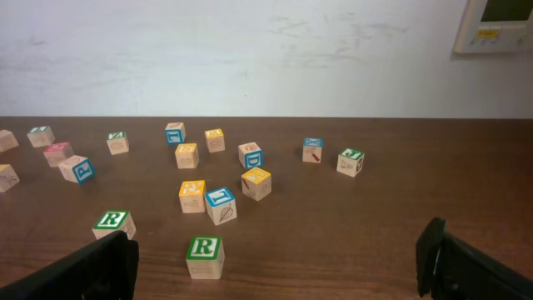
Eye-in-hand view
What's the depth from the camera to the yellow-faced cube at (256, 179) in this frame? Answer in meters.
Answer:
Maybe 0.367 meters.
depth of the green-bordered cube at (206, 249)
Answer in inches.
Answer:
Roughly 10.5 inches.
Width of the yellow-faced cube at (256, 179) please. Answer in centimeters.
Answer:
About 3.9 centimeters, judging by the image.
